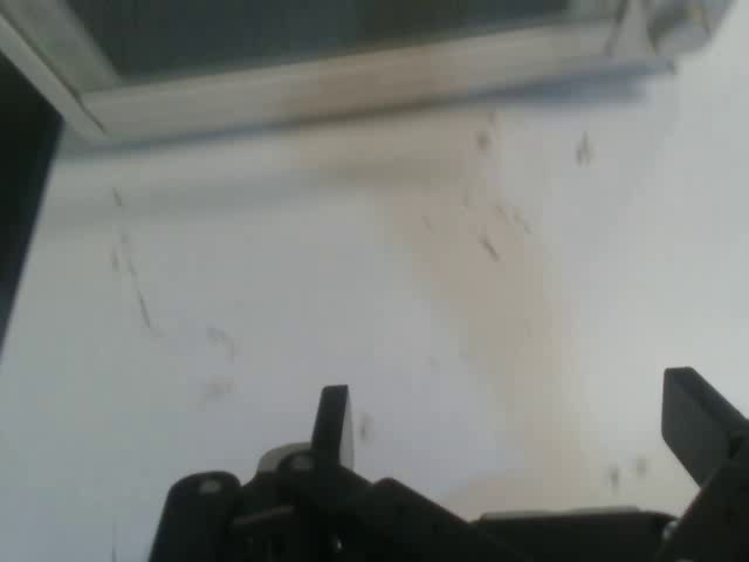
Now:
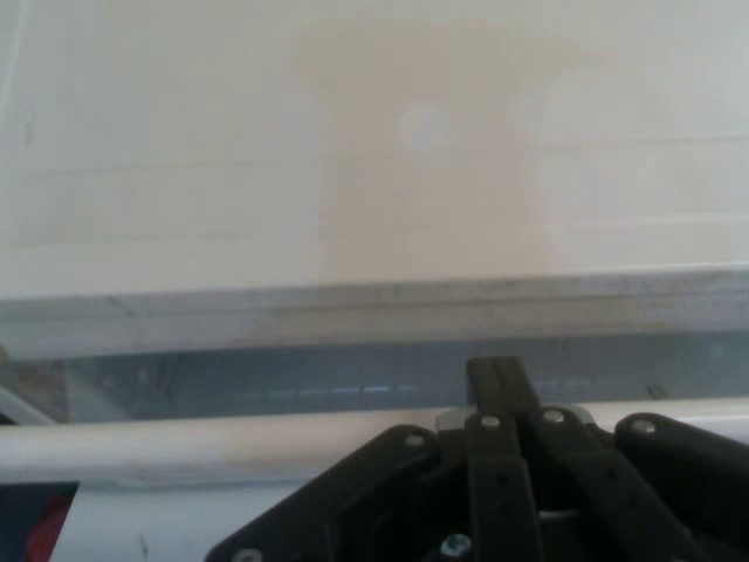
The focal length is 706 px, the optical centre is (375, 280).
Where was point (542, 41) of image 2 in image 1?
out of view
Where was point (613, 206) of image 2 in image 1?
out of view
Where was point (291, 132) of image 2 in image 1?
out of view
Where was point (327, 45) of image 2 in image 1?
out of view
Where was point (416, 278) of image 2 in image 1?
out of view
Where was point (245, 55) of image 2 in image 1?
out of view
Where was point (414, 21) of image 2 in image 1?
out of view
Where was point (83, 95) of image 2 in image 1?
out of view
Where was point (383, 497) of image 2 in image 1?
moved
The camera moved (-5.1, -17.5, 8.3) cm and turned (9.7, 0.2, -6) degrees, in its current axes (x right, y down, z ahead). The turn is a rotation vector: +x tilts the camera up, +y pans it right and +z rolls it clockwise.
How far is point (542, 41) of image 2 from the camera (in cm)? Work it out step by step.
In image 1: out of view, so can't triangulate
Depth by eye ≈ 28.9 cm
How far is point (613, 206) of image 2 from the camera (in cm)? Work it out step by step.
In image 1: out of view, so can't triangulate
Depth by eye ≈ 25.4 cm
